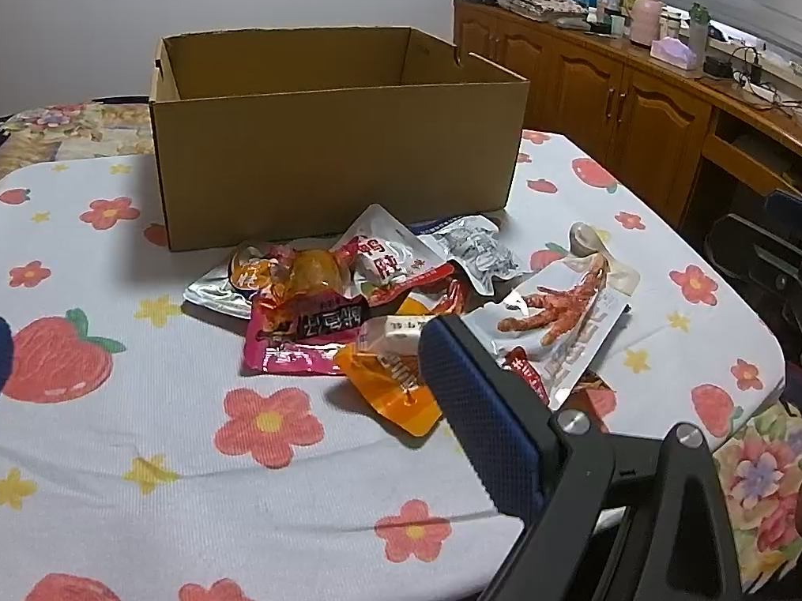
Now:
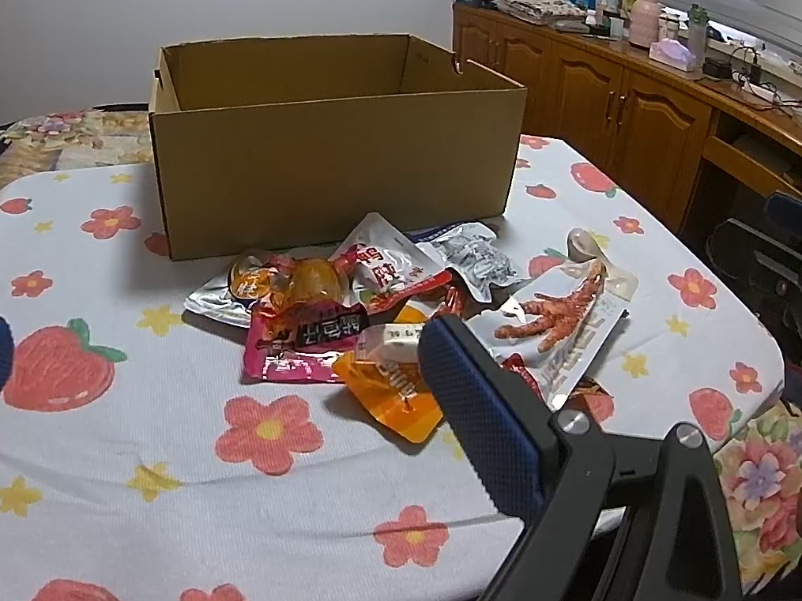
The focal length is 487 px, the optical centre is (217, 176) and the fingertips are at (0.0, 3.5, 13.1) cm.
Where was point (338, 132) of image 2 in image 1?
[338, 120]
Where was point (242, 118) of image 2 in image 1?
[243, 107]
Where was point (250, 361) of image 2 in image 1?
[251, 352]
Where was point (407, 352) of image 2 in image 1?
[409, 344]
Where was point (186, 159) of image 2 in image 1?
[186, 148]
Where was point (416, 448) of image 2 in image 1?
[418, 441]
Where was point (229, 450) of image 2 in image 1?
[227, 442]
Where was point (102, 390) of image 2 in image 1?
[99, 381]
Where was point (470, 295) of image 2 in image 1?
[472, 288]
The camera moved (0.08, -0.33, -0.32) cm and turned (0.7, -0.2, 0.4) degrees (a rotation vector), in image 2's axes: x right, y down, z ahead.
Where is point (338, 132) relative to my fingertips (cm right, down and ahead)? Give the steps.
Same point in image 1: (338, 120)
Lens distortion: small
Without the rotation = (338, 120) rotated by (-0.7, 0.2, -0.4) degrees = (339, 125)
Parallax in y = 125 - 132 = -7 px, too small to triangulate
Estimated depth ≈ 33.3 cm
Right of the camera ≈ 8.5 cm
Down from the camera ≈ -3.1 cm
From the fingertips = (right, down, depth) - fingertips = (8.5, -3.1, 33.3) - (0.0, 3.5, 13.1) = (8.5, -6.6, 20.2) cm
Between the fingers? no
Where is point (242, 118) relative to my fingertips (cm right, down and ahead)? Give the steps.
Same point in image 1: (243, 107)
Lens distortion: small
Without the rotation = (243, 107) rotated by (-0.7, 0.2, -0.4) degrees = (244, 113)
Parallax in y = 113 - 118 = -5 px, too small to triangulate
Estimated depth ≈ 32.2 cm
Right of the camera = (x - centre x) × depth / focal length = (242 - 217) × 32.2 / 487 = 1.7 cm
Down from the camera = (y - centre y) × depth / focal length = (118 - 176) × 32.2 / 487 = -3.8 cm
From the fingertips = (right, down, depth) - fingertips = (1.7, -3.8, 32.2) - (0.0, 3.5, 13.1) = (1.7, -7.3, 19.1) cm
Between the fingers? no
